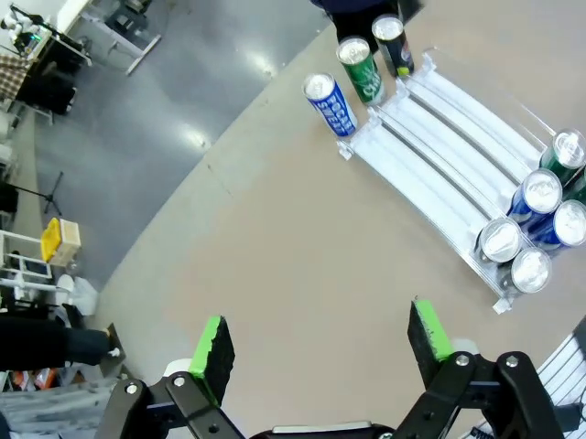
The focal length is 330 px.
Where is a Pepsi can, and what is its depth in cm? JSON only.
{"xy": [322, 91], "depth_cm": 46.8}
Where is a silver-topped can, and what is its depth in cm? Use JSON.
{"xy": [558, 232], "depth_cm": 28.5}
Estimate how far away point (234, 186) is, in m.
1.787
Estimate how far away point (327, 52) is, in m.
1.714
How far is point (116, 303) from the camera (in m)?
2.021
